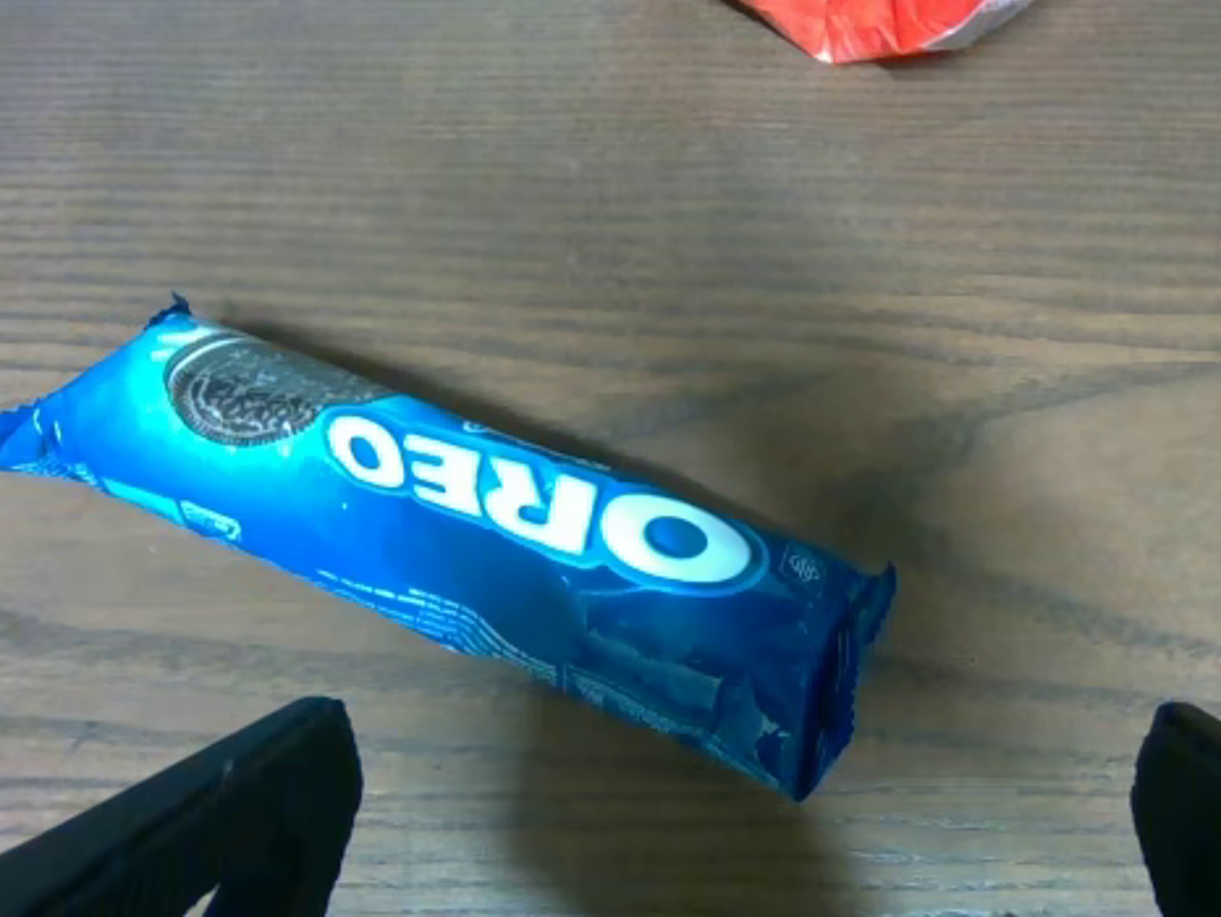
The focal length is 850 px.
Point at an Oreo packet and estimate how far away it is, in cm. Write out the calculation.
Pixel: (685, 617)
Edges: (84, 373), (852, 688)
Size in the image = sqrt((852 - 84)**2 + (688 - 373)**2) = 830 px
True size ~ 16.9 cm
Distance = focal length * true size / size in the image = 850 * 16.9 / 830 = 17.3 cm
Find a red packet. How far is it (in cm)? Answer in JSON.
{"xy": [858, 17], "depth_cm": 23.8}
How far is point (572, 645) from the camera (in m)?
0.160
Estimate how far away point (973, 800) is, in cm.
18.2
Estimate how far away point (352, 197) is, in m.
0.237
